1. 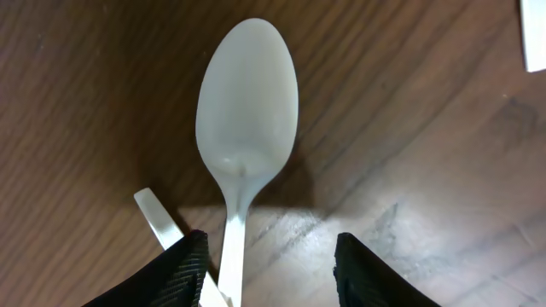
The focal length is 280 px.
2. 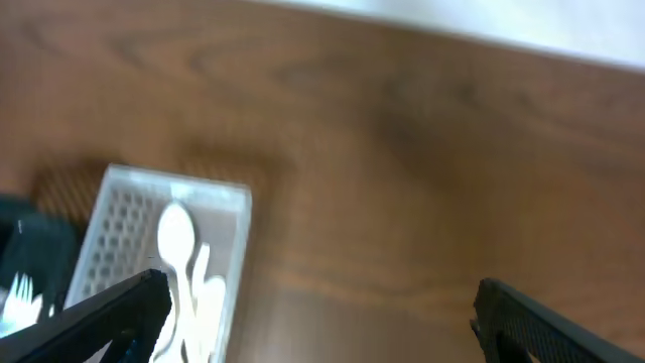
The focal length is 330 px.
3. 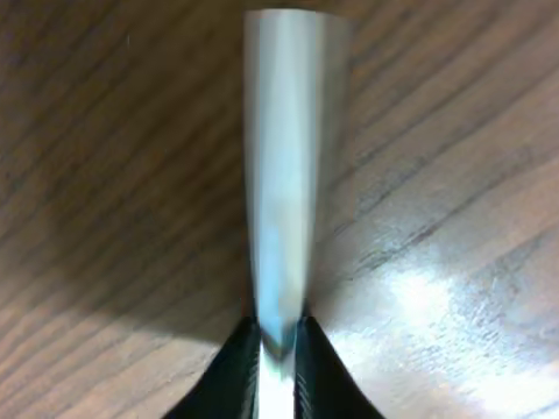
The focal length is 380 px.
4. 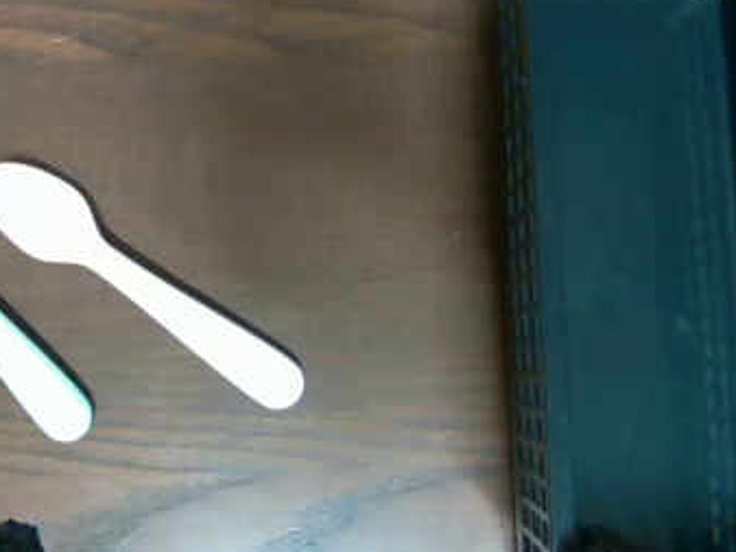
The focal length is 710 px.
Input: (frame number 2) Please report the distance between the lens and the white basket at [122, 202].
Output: About 293 mm.
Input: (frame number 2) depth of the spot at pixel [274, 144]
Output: 379 mm, roughly.
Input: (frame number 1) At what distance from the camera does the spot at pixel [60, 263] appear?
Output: 126 mm or so.
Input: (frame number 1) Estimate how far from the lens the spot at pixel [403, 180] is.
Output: About 108 mm.
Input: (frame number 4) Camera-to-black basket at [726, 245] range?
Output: I'd estimate 320 mm.
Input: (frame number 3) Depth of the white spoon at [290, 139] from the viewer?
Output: About 78 mm from the camera.
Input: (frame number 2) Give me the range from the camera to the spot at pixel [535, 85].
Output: Estimated at 415 mm.
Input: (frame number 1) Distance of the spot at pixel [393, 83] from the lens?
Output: 100 mm from the camera.
